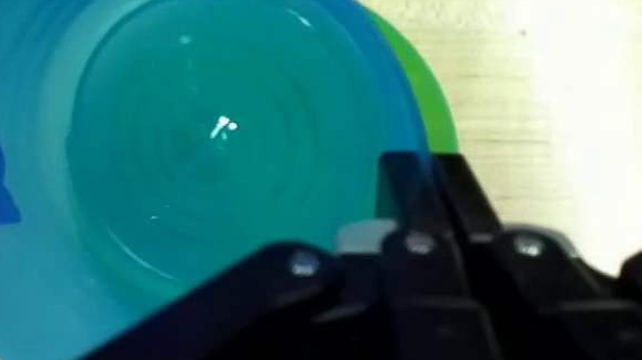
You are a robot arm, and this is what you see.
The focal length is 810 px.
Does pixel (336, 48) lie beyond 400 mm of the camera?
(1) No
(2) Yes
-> 1
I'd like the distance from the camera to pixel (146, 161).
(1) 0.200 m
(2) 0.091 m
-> 1
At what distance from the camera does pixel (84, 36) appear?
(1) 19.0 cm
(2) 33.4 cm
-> 1
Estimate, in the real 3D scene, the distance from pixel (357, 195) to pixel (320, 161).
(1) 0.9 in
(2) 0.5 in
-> 2
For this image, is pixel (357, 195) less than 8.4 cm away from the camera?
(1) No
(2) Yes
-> 1
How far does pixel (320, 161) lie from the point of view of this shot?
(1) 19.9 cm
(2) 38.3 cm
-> 1
